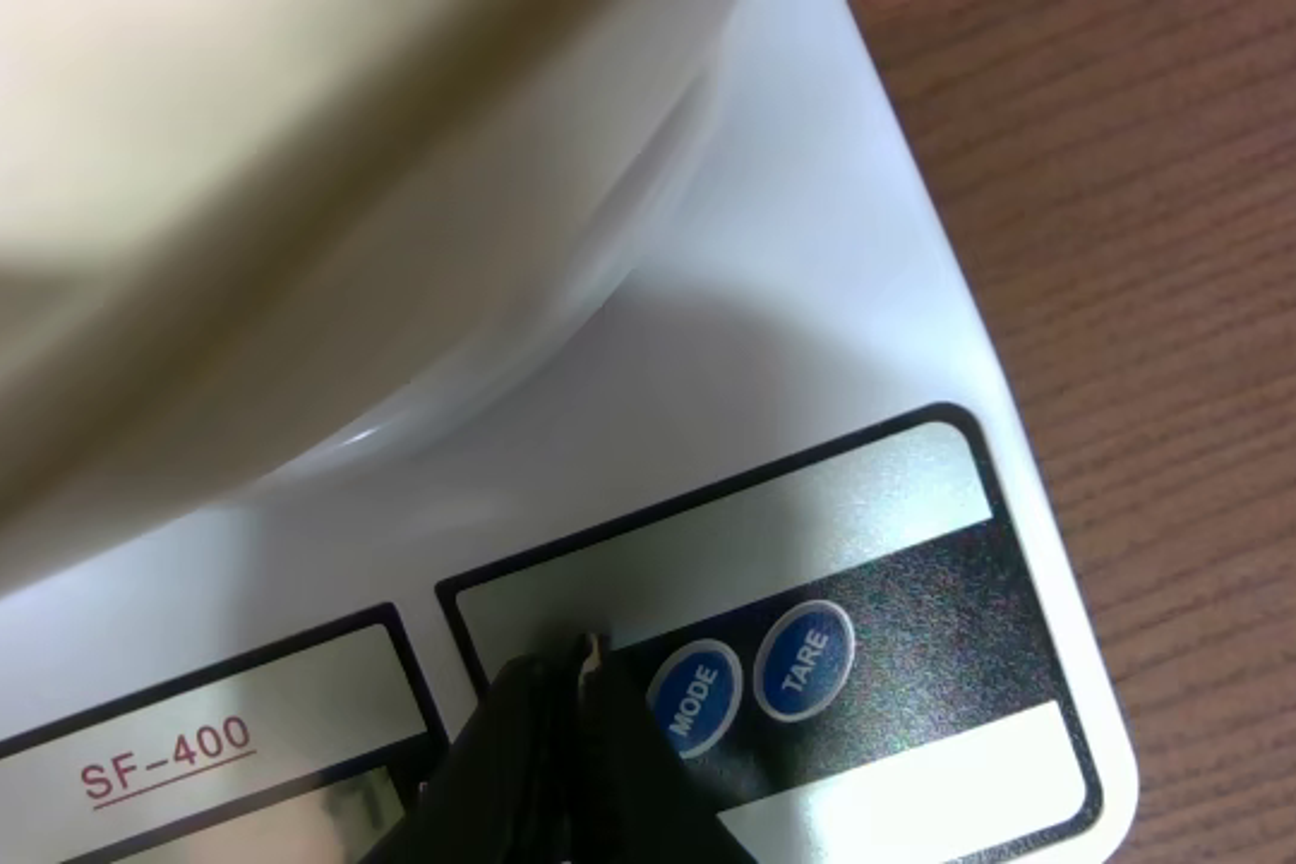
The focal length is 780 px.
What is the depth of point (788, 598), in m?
0.09
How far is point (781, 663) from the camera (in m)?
0.09
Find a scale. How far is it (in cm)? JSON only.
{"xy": [742, 495], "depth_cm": 9.4}
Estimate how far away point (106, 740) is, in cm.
9.7
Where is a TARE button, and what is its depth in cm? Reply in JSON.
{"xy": [807, 651], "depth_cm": 9.4}
